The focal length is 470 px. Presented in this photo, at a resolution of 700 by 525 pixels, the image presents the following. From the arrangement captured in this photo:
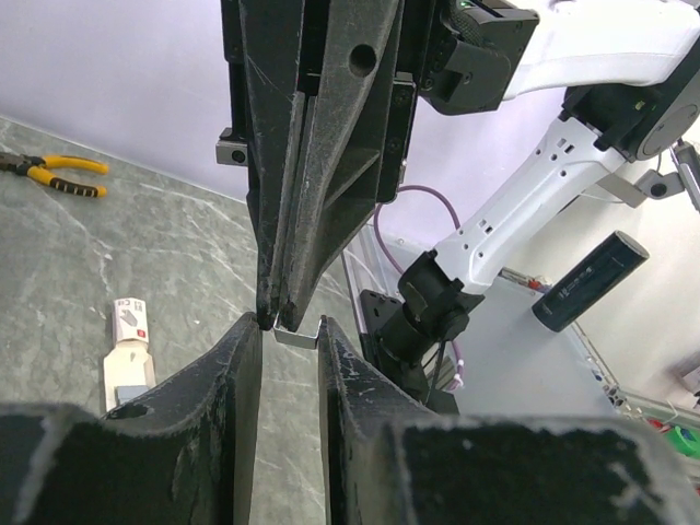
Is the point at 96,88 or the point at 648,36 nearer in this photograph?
the point at 648,36

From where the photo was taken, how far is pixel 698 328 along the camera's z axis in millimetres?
1491

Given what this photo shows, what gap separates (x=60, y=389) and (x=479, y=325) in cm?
62.6

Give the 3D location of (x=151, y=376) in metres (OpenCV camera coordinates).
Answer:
(-0.180, 0.104, 0.414)

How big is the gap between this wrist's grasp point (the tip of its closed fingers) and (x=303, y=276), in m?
0.020

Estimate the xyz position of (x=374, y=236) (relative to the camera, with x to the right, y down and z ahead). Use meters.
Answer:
(0.042, -0.045, 0.842)

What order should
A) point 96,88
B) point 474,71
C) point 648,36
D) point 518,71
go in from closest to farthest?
point 474,71
point 518,71
point 648,36
point 96,88

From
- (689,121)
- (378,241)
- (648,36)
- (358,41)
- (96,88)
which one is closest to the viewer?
(358,41)

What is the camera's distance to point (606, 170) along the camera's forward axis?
0.482 metres

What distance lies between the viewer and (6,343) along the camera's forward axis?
371mm

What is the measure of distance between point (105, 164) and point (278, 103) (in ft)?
1.769

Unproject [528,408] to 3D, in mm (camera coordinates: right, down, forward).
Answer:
(255, 210, 697)

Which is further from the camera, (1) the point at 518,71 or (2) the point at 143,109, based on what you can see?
(2) the point at 143,109

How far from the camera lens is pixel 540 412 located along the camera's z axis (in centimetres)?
70.4

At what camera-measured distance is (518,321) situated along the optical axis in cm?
88.5

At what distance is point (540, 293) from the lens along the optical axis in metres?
1.044

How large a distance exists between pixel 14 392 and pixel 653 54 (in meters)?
0.553

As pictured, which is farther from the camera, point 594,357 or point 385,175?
point 594,357

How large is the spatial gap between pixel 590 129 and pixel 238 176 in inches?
19.13

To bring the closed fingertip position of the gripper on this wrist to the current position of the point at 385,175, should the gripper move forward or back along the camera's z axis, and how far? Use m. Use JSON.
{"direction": "forward", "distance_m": 0.039}

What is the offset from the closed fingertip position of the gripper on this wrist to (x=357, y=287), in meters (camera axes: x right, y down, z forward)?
(0.027, 0.018, 0.552)

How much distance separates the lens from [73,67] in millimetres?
595

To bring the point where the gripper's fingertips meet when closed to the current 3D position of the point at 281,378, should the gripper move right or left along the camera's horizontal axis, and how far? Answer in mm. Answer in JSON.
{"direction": "left", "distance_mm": 55}

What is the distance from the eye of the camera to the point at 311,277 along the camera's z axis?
0.143 m

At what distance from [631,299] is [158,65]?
4.367ft

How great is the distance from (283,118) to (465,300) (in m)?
0.430

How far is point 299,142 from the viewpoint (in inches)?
5.53
